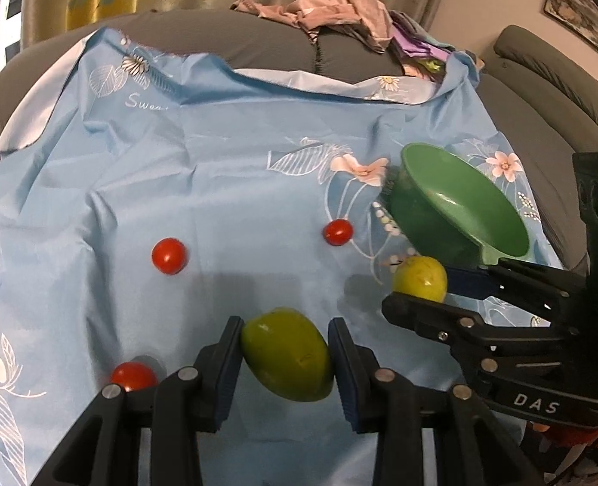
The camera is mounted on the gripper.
Calculate the distance from the greener fruit at pixel [286, 354] to the blue floral cloth at pixel [225, 158]. Answer in cm. Format: JSON
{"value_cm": 23.4}
Calculate the distance from the point at [306, 374] to the point at [437, 205]. Answer in cm. Format: JSON
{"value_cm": 19.7}
Calculate the distance from the point at [114, 289] to the point at [465, 106]. Answer in cm. Format: JSON
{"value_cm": 90.4}
Calculate the distance from the point at [261, 103] to the point at [237, 407]. Answer in cm. Format: JSON
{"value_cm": 50.6}
Work out how far the blue floral cloth at pixel [225, 158] is from the camera's viewpoint. Answer in cm. Format: JSON
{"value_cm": 26.8}
Is the point at [437, 205] farther from the camera than the greener fruit at pixel [286, 354], or is it the other way around? Format: JSON
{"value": "point at [437, 205]"}
Has the point at [261, 103] got more than 20 cm of space between it and the camera? Format: JSON
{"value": true}
the point at [114, 289] vs the point at [237, 407], which is further away
Format: JSON
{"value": "point at [114, 289]"}
